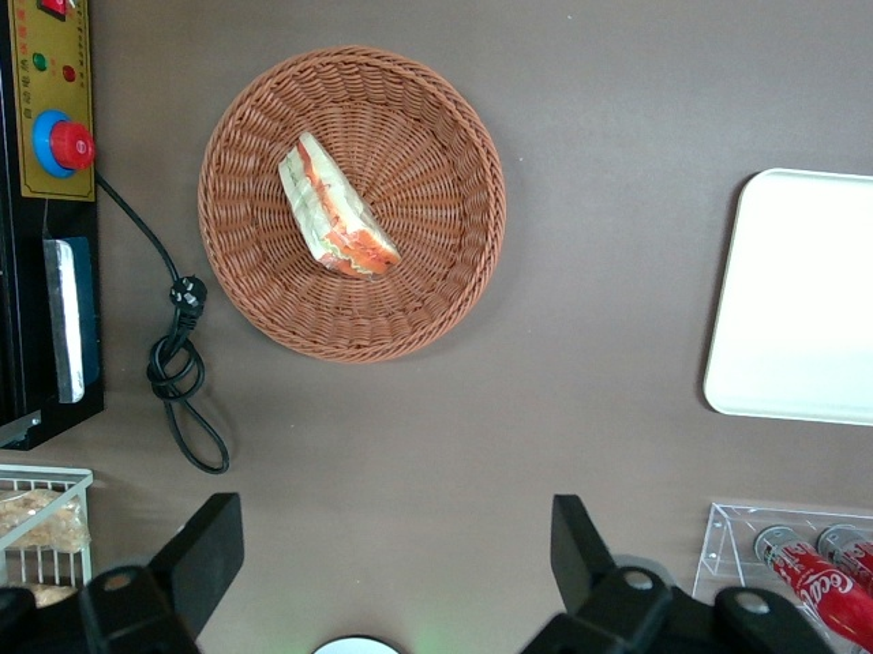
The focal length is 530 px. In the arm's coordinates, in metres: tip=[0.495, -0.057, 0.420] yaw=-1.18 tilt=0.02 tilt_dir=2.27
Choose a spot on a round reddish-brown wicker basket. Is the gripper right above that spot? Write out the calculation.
Round reddish-brown wicker basket: pixel (437, 260)
Spot straight below the gripper: (432, 324)
Offset right in the picture ≈ 0.005 m
Offset up in the picture ≈ 0.060 m
Picture right, in the arm's axes = (cos(yaw), sin(yaw)) = (cos(-1.18), sin(-1.18)) = (0.381, -0.925)
Picture up, in the arm's axes = (-sin(yaw), cos(yaw)) = (0.925, 0.381)
Move = offset right × picture right + offset up × picture up = 0.005 × (0.381, -0.925) + 0.060 × (0.925, 0.381) = (0.057, 0.018) m
Goal = tip + move = (0.495, -0.057) + (0.057, 0.018) = (0.552, -0.039) m
Length of the move = √(0.057² + 0.018²) = 0.060 m
Lined up (within 0.02 m)? 0.060 ≥ 0.02, so no
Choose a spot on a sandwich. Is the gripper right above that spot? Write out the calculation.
Sandwich: pixel (338, 207)
Spot straight below the gripper: (432, 324)
Offset right in the picture ≈ -0.075 m
Offset up in the picture ≈ 0.109 m
Picture right, in the arm's axes = (cos(yaw), sin(yaw)) = (cos(-1.18), sin(-1.18)) = (0.381, -0.925)
Picture up, in the arm's axes = (-sin(yaw), cos(yaw)) = (0.925, 0.381)
Move = offset right × picture right + offset up × picture up = -0.075 × (0.381, -0.925) + 0.109 × (0.925, 0.381) = (0.072, 0.111) m
Goal = tip + move = (0.495, -0.057) + (0.072, 0.111) = (0.567, 0.054) m
Length of the move = √(0.072² + 0.111²) = 0.132 m
Lined up (within 0.02 m)? 0.132 ≥ 0.02, so no
